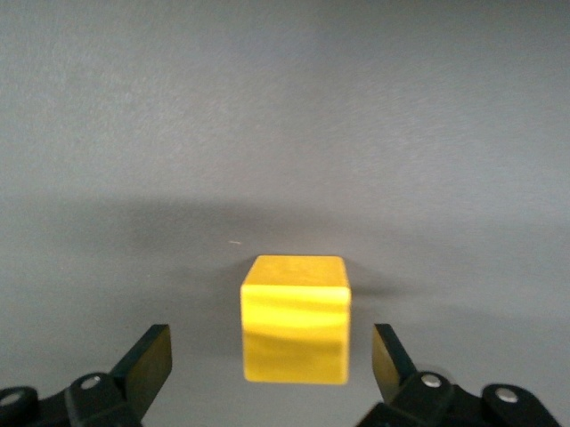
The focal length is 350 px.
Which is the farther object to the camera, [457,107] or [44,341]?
[44,341]

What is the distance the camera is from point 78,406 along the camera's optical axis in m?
0.094

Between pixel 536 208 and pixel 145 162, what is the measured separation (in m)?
0.222

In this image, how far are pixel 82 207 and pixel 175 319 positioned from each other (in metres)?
0.088

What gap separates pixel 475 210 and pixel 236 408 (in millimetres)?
191

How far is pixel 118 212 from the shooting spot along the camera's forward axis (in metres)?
0.204

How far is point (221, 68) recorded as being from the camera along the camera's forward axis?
7.37 inches

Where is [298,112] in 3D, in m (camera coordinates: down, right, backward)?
(-0.056, 0.006, -0.189)

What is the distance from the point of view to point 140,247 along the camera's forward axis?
20.7 centimetres

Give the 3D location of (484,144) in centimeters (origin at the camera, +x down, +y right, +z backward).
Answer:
(-3.8, 10.7, -18.6)

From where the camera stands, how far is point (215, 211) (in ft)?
0.657

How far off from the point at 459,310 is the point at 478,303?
0.039 feet

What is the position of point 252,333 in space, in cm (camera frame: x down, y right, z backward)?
(5.4, -1.6, -15.7)

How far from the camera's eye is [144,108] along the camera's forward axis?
193mm

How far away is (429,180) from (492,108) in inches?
1.94

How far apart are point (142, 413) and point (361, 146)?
158 mm

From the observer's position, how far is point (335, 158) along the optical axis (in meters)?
0.192

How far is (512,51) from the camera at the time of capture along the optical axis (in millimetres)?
178

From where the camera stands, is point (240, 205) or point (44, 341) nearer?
point (240, 205)

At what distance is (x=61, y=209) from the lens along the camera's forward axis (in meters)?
0.206
